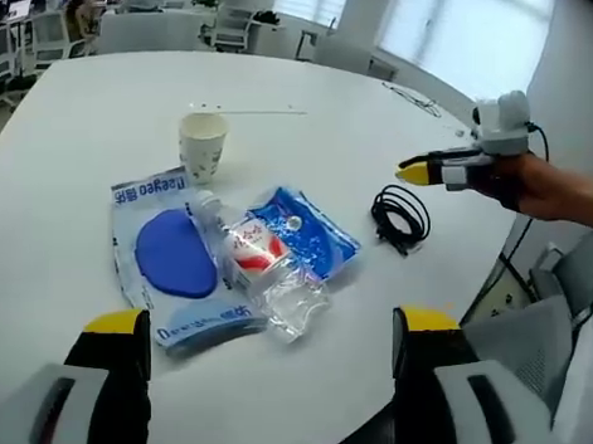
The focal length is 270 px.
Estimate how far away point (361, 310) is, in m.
0.27
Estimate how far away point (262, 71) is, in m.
0.89
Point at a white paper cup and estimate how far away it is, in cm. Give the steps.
Pixel: (204, 130)
Endpoints: (180, 149), (222, 149)
Span in pixels = 222 − 180 = 42 px
True span ≈ 5.3 cm
Distance from the camera = focal length × true span ÷ span in pixels = 270 × 5.3 ÷ 42 = 34.1 cm
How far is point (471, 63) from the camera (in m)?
1.73
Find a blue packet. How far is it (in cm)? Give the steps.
Pixel: (316, 239)
Endpoints: (269, 192), (343, 265)
Span in pixels = √((343 − 269)² + (265 − 192)²) = 104 px
True span ≈ 12.7 cm
Distance from the camera = focal length × true span ÷ span in pixels = 270 × 12.7 ÷ 104 = 33.0 cm
